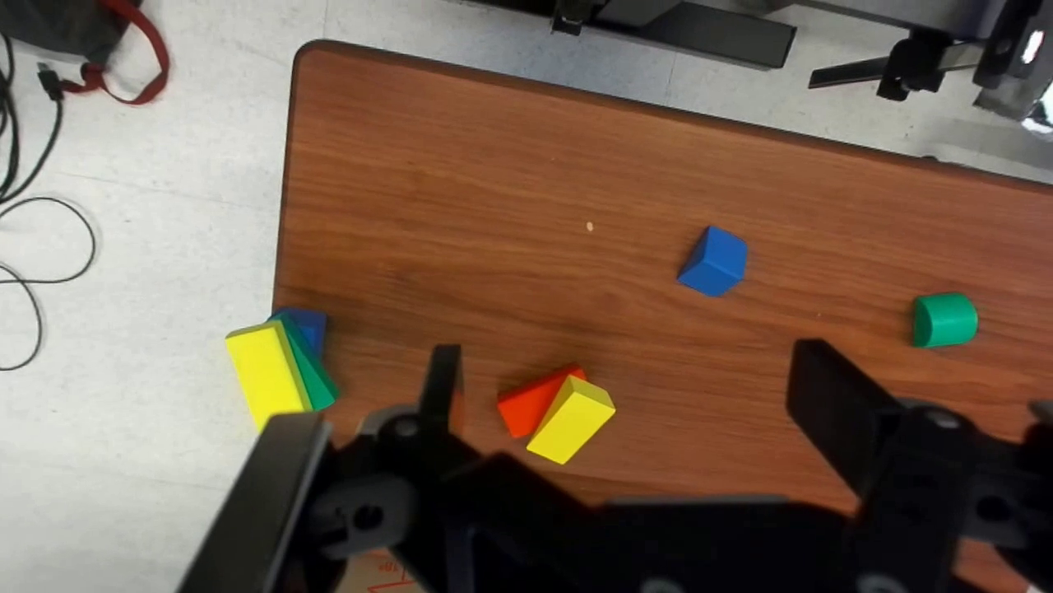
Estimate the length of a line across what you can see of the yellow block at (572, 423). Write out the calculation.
Real size ≈ 3.2 cm
Opposite edges: (549, 409), (592, 435)
Size in the image = √((592 − 549)² + (435 − 409)²) = 50 px
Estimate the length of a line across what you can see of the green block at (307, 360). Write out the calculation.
Real size ≈ 5.7 cm
Opposite edges: (289, 316), (327, 406)
Size in the image = √((327 − 289)² + (406 − 316)²) = 98 px
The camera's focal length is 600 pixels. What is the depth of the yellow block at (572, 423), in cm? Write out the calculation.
Distance from the camera = focal length × real size ÷ size in the image = 600 × 3.2 ÷ 50 = 38.4 cm
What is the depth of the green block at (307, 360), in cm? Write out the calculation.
Distance from the camera = focal length × real size ÷ size in the image = 600 × 5.7 ÷ 98 = 34.9 cm
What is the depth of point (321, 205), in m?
0.367
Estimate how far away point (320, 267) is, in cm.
37.7
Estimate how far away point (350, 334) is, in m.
0.391
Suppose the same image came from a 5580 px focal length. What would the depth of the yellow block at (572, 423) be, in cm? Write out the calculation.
Distance from the camera = focal length × real size ÷ size in the image = 5580 × 3.2 ÷ 50 = 357.1 cm
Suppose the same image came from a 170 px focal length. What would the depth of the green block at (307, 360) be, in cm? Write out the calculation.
Distance from the camera = focal length × real size ÷ size in the image = 170 × 5.7 ÷ 98 = 9.9 cm
